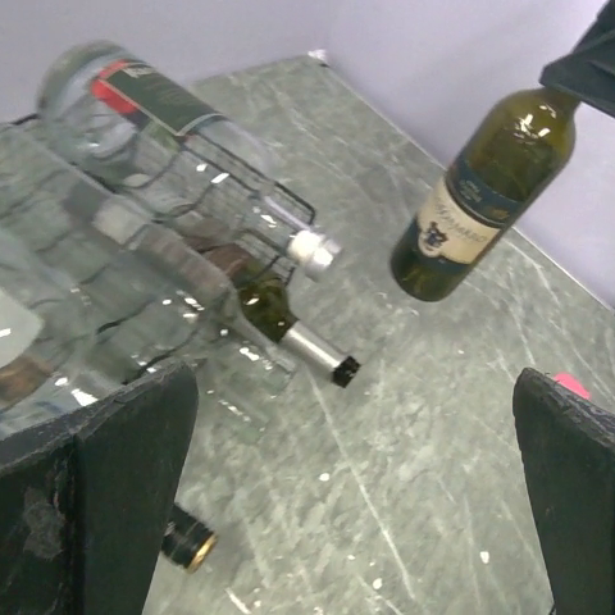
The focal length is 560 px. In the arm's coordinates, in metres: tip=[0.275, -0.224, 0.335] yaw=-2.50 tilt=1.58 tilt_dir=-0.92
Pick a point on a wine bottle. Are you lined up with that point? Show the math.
Wine bottle: at (510, 160)
Spot straight below the gripper: (196, 614)
Error right in the picture ≈ 0.144 m
Error up in the picture ≈ 0.276 m
Picture right, in the arm's axes = (cos(yaw), sin(yaw)) = (cos(-2.50), sin(-2.50)) = (-0.801, -0.598)
Picture up, in the arm's axes = (-sin(yaw), cos(yaw)) = (0.598, -0.801)
Move = error right · picture right + error up · picture up = 0.144 · (-0.801, -0.598) + 0.276 · (0.598, -0.801) = (0.050, -0.307) m
Target = tip + move = (0.275, -0.224) + (0.050, -0.307) = (0.325, -0.531) m
Length of the move = √(0.050² + (-0.307)²) = 0.311 m
Lined up (within 0.02 m)? 0.311 ≥ 0.02, so no
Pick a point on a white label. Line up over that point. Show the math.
White label: at (454, 236)
Spot straight below the gripper: (196, 614)
Error right in the picture ≈ 0.139 m
Error up in the picture ≈ 0.274 m
Picture right, in the arm's axes = (cos(yaw), sin(yaw)) = (cos(-2.50), sin(-2.50)) = (-0.801, -0.598)
Picture up, in the arm's axes = (-sin(yaw), cos(yaw)) = (0.598, -0.801)
Move = error right · picture right + error up · picture up = 0.139 · (-0.801, -0.598) + 0.274 · (0.598, -0.801) = (0.053, -0.303) m
Target = tip + move = (0.275, -0.224) + (0.053, -0.303) = (0.328, -0.527) m
Length of the move = √(0.053² + (-0.303)²) = 0.308 m
Lined up before the move (within 0.02 m)? 0.308 ≥ 0.02, so no
